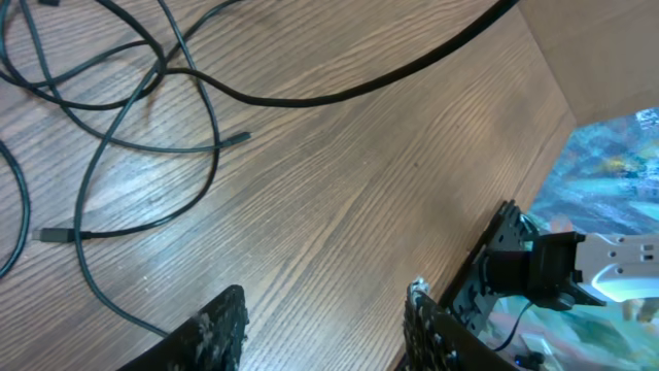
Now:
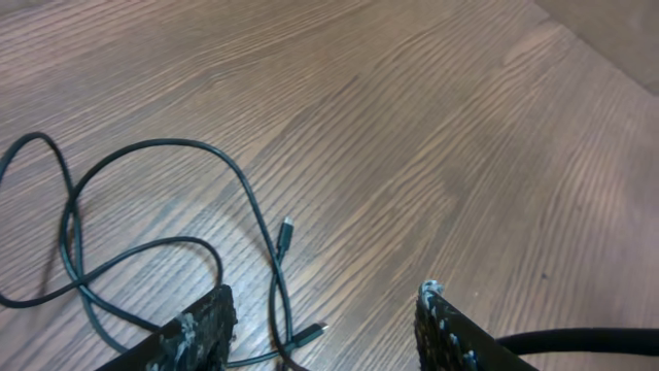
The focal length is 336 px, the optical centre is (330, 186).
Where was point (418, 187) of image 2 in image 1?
[342, 76]
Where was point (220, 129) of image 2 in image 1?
out of view
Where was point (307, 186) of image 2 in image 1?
[253, 50]
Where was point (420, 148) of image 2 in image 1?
[352, 46]
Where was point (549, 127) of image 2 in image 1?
[459, 60]
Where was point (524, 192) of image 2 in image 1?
[422, 103]
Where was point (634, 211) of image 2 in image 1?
[495, 139]
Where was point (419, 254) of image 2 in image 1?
[331, 125]
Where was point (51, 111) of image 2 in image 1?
out of view
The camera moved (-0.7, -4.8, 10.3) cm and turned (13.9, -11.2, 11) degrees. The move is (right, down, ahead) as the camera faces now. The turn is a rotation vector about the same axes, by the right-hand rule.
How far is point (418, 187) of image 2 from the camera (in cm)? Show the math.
Match in image 1: (342, 76)
Lens distortion: small
With the camera's turn undone = (342, 76) rotated by (-13.9, 11.2, -11) degrees = (394, 153)
Shift in y = 153 - 187 = -34 px
Pixels from centre = 153 - 186 = -33 px
Depth = (focal length × move down - pixels from centre × move ahead) / shift = (336 × (-4.8) - (-33) × 10.3) / (-34) = (-1612.8 - (-339.9)) / (-34) = -1272.9 / (-34) = 37.4 cm
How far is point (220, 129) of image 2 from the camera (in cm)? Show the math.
Match in image 1: out of view, so can't triangulate
Depth by eye ≈ 33.2 cm
